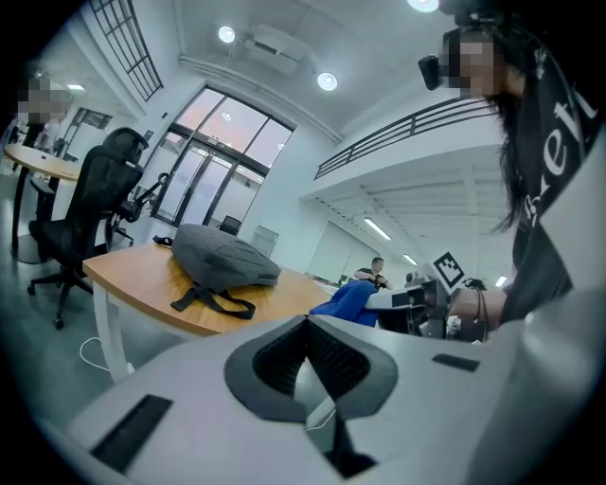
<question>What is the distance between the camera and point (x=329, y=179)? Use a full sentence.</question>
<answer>Along the camera's viewing axis, point (x=329, y=179) is 3.14 meters out.</answer>
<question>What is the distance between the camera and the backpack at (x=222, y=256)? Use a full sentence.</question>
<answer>Along the camera's viewing axis, the backpack at (x=222, y=256) is 0.35 meters out.</answer>
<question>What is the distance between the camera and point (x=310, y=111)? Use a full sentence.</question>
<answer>Along the camera's viewing axis, point (x=310, y=111) is 3.62 meters out.</answer>
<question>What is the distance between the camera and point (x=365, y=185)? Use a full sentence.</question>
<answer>Along the camera's viewing axis, point (x=365, y=185) is 2.66 meters out.</answer>
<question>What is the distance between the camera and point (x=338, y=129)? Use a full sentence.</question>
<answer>Along the camera's viewing axis, point (x=338, y=129) is 4.00 meters out.</answer>
